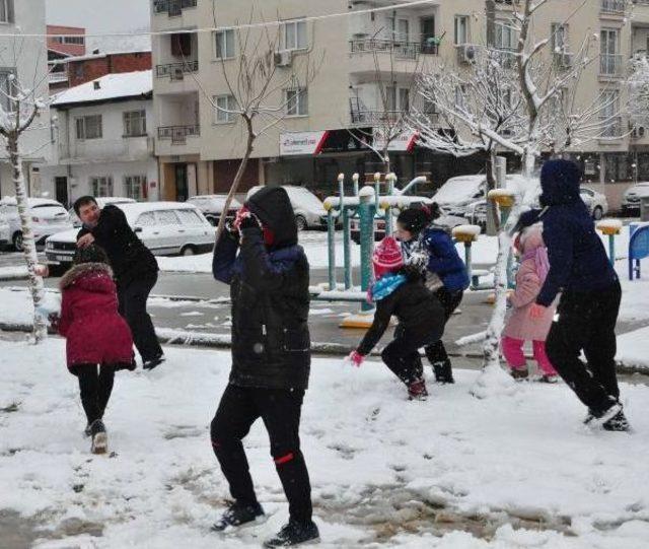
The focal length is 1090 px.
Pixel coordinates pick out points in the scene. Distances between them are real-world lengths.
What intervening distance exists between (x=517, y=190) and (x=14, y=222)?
23.0m

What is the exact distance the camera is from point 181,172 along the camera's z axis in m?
49.4

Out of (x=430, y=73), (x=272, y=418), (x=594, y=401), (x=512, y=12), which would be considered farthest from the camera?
(x=430, y=73)

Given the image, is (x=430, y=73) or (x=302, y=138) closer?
(x=430, y=73)

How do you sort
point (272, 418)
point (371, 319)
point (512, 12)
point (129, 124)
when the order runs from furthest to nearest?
point (129, 124)
point (371, 319)
point (512, 12)
point (272, 418)

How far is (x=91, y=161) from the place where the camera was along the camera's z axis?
169 feet

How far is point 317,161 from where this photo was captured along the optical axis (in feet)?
145

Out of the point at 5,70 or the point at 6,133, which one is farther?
the point at 5,70

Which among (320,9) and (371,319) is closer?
(371,319)

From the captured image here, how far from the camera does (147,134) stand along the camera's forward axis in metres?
49.4

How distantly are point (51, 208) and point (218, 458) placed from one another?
2426 cm

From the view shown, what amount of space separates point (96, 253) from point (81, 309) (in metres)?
0.40

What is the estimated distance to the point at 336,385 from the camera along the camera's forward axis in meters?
8.26

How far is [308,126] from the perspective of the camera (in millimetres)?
43125

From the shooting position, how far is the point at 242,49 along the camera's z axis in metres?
38.7

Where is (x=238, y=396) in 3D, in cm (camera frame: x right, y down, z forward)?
(-39, 55, 495)

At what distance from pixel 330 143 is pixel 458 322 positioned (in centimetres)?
3022

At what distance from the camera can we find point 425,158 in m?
42.9

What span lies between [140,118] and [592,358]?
45.2m

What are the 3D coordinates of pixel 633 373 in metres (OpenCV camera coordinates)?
(2.54, 0.82, 9.02)

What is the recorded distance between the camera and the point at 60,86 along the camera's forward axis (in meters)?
61.2

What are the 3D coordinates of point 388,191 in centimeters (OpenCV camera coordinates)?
(76, -99, 1300)

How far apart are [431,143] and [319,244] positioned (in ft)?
31.5
